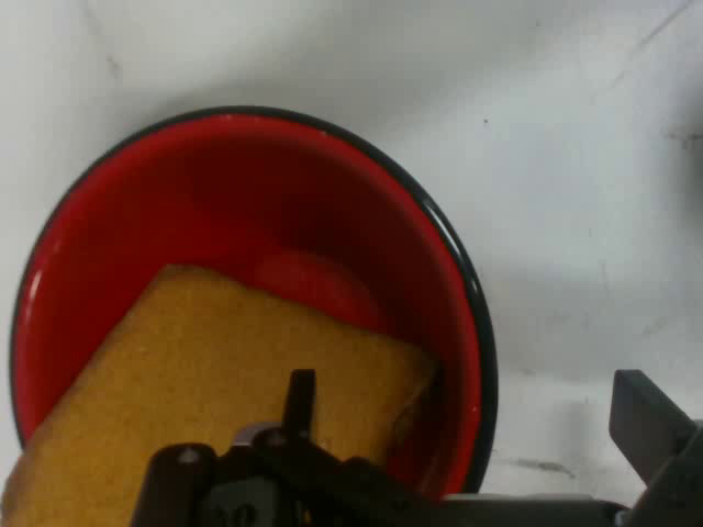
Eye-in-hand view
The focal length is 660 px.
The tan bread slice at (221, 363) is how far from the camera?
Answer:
20.9cm
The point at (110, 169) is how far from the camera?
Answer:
19.7cm
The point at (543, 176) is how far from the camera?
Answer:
23.4cm
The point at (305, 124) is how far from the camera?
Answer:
19.0cm
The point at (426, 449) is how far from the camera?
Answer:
21.0cm
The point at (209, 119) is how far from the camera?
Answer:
19.3cm
